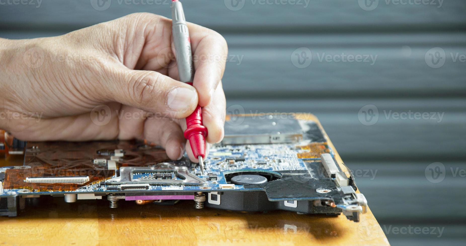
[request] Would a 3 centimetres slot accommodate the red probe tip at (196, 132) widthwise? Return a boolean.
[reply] true
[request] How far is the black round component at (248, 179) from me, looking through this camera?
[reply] It's roughly 42.7 centimetres from the lens.
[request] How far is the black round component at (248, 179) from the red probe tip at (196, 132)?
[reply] Around 6.0 centimetres, point to point.
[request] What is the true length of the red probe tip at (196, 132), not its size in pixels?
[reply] Around 5.3 centimetres long.
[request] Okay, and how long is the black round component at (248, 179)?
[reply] That's around 2.3 centimetres.
